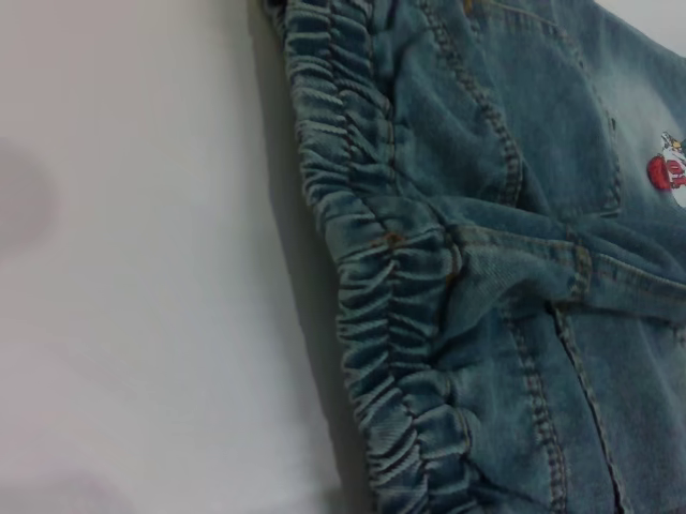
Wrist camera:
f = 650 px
what depth is pixel (338, 383) at
(in cm) 22.8
Tell me the distance between pixel (338, 383) and pixel (172, 121). (in cm) 10.5
What's the z-distance of pixel (121, 45) from the camera in cm? 21.3
Guess how far pixel (241, 225) is from the lens. (in cm) 22.4
